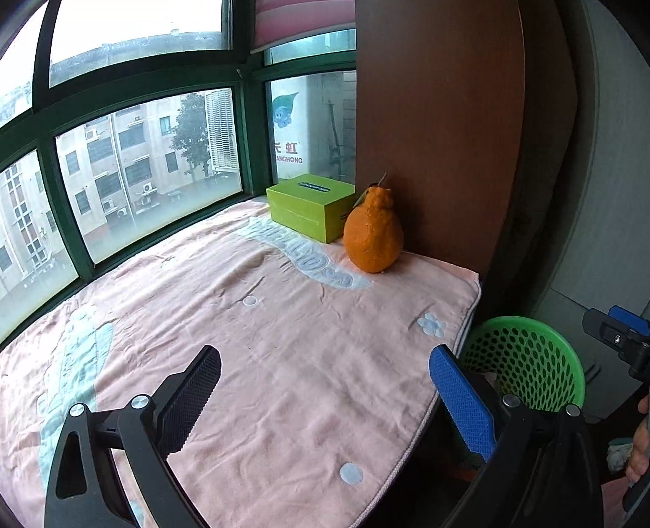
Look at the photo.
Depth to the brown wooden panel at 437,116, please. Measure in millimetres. 341
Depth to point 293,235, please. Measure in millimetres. 593
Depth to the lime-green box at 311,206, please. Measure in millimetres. 525
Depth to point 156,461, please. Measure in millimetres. 39
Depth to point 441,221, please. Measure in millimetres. 432
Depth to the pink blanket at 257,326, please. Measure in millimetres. 367
